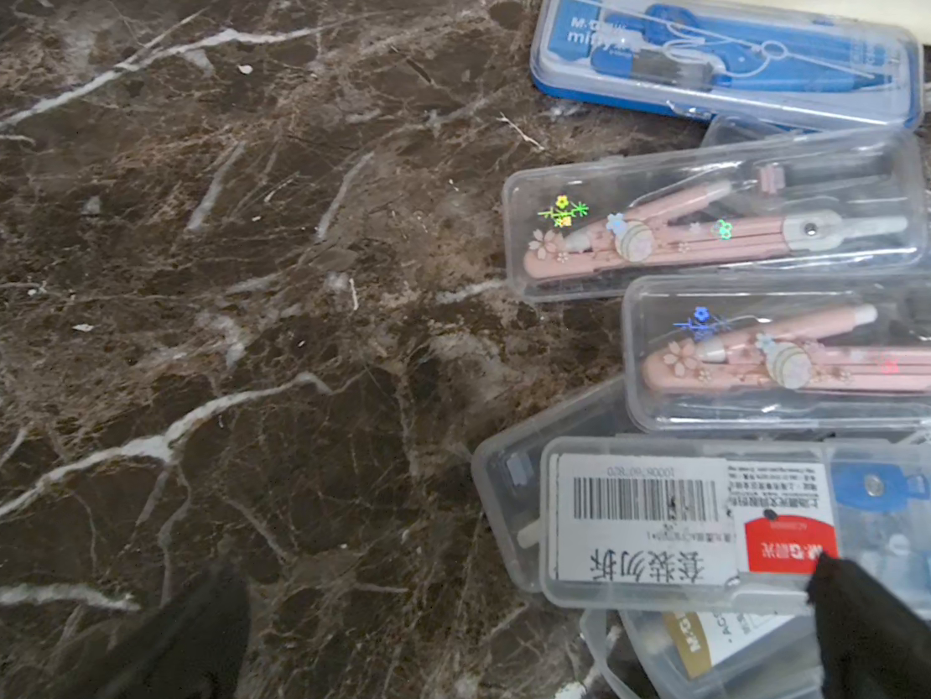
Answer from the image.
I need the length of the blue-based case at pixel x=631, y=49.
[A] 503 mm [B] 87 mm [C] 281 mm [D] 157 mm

D

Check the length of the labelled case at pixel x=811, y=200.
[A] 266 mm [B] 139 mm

B

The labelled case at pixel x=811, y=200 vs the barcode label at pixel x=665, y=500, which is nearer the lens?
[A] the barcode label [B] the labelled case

A

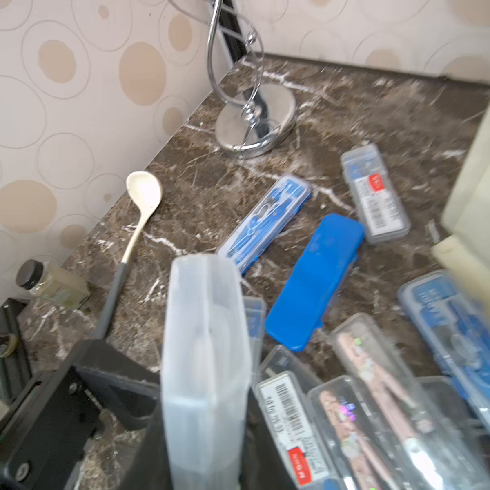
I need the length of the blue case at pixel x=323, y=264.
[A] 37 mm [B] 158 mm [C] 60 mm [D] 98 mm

B

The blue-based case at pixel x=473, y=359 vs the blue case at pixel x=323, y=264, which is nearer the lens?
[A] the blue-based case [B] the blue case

A

